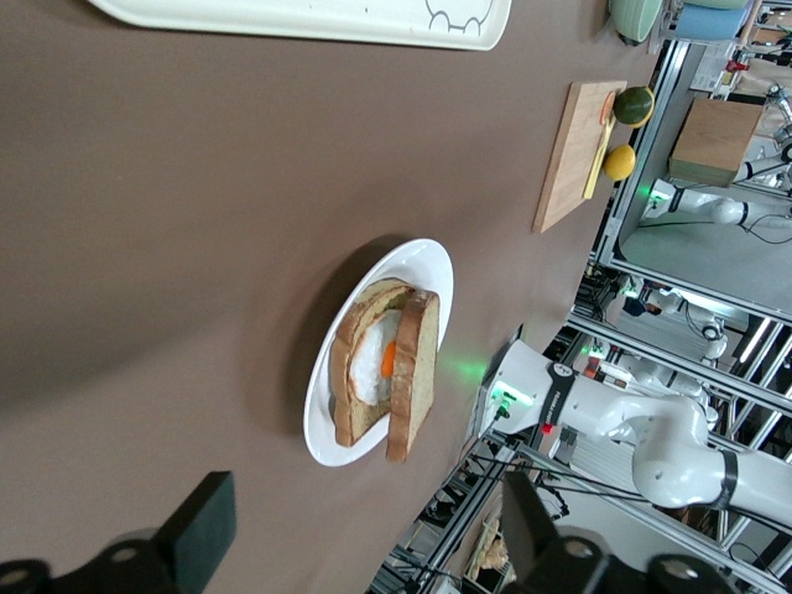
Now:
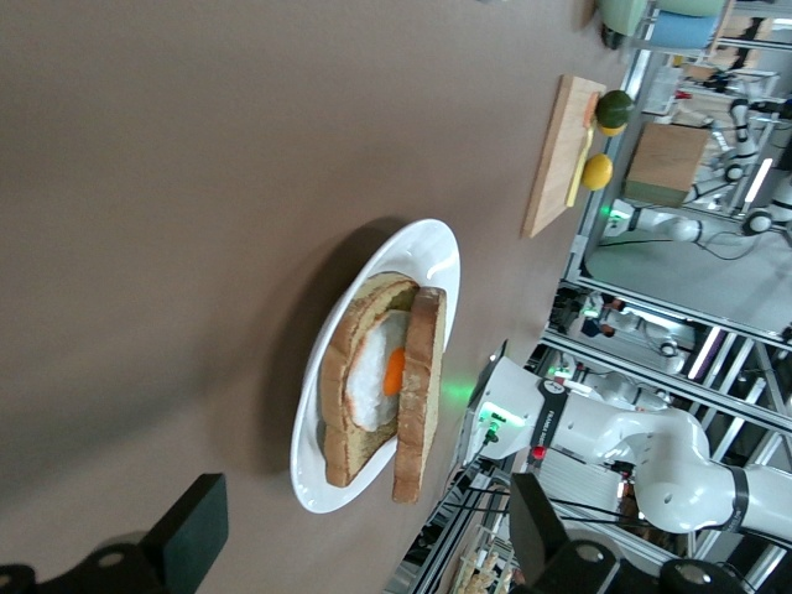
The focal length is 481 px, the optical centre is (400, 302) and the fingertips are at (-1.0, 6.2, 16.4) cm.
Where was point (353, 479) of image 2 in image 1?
[357, 441]
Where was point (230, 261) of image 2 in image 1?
[260, 282]
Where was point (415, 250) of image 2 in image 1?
[410, 261]
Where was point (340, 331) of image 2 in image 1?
[345, 327]
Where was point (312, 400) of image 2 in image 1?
[323, 379]
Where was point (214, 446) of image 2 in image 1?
[249, 410]
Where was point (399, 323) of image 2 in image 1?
[395, 320]
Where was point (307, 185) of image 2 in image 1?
[318, 220]
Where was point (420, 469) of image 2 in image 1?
[408, 436]
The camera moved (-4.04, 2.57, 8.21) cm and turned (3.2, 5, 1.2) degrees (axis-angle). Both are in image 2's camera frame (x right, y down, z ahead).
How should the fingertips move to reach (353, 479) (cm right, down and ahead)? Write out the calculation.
In image 1: (357, 441)
Lens distortion: small
Without the rotation = (357, 441) rotated by (-3.2, -5, -1.2) degrees = (316, 474)
Parallax in x = 316 - 353 = -37 px
Pixels from centre = 316 - 400 = -84 px
Depth = (focal length * move right - pixels from centre * move ahead) / parallax = (481 * (-4.04) - (-84) * 8.21) / (-37) = (-1943.24 - (-689.64)) / (-37) = -1253.6 / (-37) = 33.9 cm
Right of the camera = (x - centre x) * depth / focal length = (353 - 400) * 33.9 / 481 = -3.3 cm
Down from the camera = (y - centre y) * depth / focal length = (479 - 302) * 33.9 / 481 = 12.5 cm
Offset = (right, down, depth) - fingertips = (-3.3, 12.5, 33.9) - (-1.0, 6.2, 16.4) = (-2.3, 6.3, 17.5) cm
Between the fingers? no
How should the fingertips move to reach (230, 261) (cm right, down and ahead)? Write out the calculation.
In image 1: (260, 282)
Lens distortion: small
Without the rotation = (260, 282) rotated by (-3.2, -5, -1.2) degrees = (213, 312)
Parallax in y = 312 - 261 = 51 px
Pixels from centre = 312 - 302 = 10 px
Depth = (focal length * move down - pixels from centre * move ahead) / parallax = (481 * 2.57 - 10 * 8.21) / 51 = (1236.17 - 82.1) / 51 = 1154.07 / 51 = 22.6 cm
Right of the camera = (x - centre x) * depth / focal length = (230 - 400) * 22.6 / 481 = -8.0 cm
Down from the camera = (y - centre y) * depth / focal length = (261 - 302) * 22.6 / 481 = -1.9 cm
Offset = (right, down, depth) - fingertips = (-8.0, -1.9, 22.6) - (-1.0, 6.2, 16.4) = (-7.0, -8.1, 6.2) cm
Between the fingers? no
